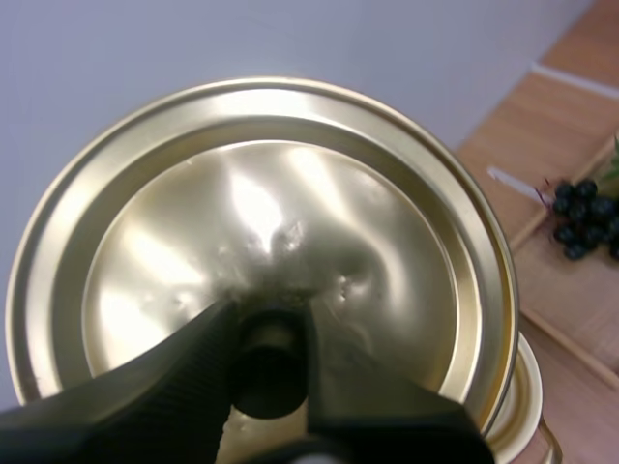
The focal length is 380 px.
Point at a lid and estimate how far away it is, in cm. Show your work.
Pixel: (248, 188)
Opposite edges: (27, 231), (511, 263)
Size in pixels = √((511 − 27)² + (263 − 231)²) = 485 px
Real size ≈ 17.2 cm
Depth = focal length × real size ÷ size in pixels = 380 × 17.2 ÷ 485 = 13.5 cm
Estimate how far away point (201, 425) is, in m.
0.091
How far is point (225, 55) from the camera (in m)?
0.264
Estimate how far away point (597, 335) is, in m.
0.380
